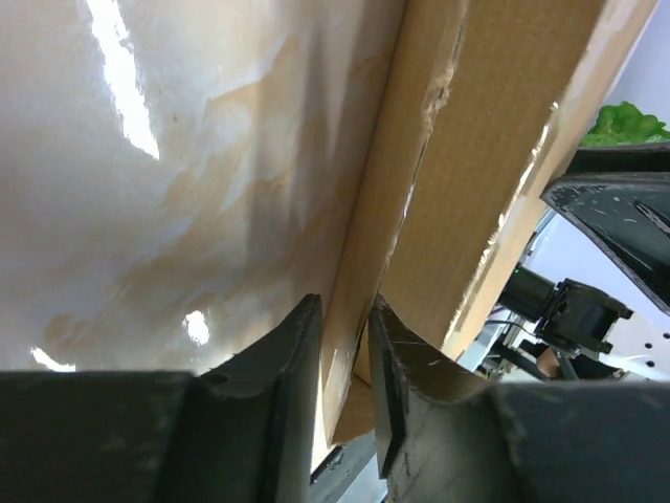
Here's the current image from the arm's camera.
range to point (170, 81) (centimetres):
7.8
straight-line distance point (170, 81) to point (216, 402) (centimetres):
6.6
estimated depth of point (270, 445) (centimetres):
5.5
distance from point (187, 66) to point (270, 445) (centimetres):
7.0
point (494, 141) depth from viewpoint (centimetres):
11.9
